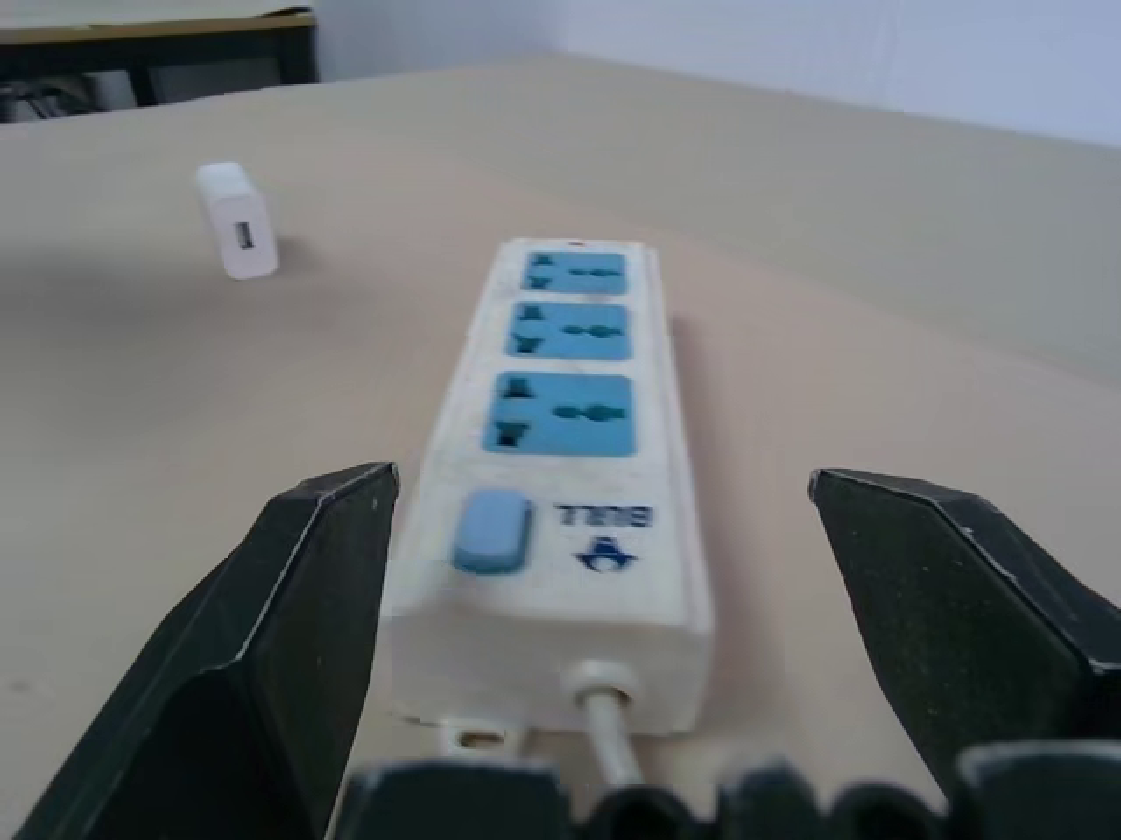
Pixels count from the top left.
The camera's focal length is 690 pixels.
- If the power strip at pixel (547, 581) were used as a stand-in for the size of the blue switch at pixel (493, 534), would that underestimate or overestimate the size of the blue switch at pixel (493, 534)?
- Overestimate
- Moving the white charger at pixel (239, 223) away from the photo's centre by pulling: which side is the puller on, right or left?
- Left
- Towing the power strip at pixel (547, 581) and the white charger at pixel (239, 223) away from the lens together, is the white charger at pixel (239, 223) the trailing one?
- No
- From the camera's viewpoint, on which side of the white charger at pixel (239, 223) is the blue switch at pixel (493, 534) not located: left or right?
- Left
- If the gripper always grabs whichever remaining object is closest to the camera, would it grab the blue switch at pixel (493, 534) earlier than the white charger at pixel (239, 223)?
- Yes
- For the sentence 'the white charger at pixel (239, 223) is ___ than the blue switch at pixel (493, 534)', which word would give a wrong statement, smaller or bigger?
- Smaller
